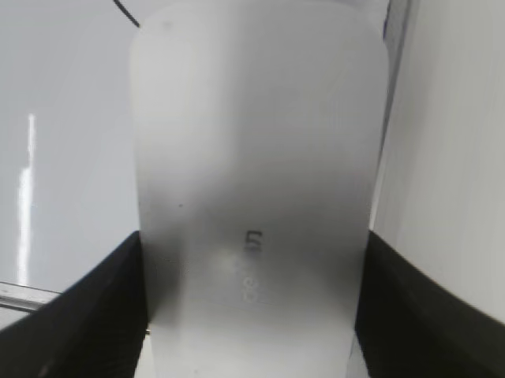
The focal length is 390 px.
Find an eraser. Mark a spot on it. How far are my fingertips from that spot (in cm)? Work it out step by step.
Where the fingertips would meet: pixel (250, 255), depth ≈ 12.1 cm
Eraser: pixel (252, 157), depth ≈ 9.7 cm
Ahead = object depth − fingertip depth = 9.7 − 12.1 = -2.4 cm
Right of the fingertips ≈ 0.1 cm
Down from the fingertips ≈ -3.0 cm
Total distance = √(ahead² + right² + down²) = √((-2.4)² + 0.1² + (-3.0)²) = 3.8 cm
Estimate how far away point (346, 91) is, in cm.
9.2
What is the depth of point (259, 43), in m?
0.090
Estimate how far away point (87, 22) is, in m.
0.253
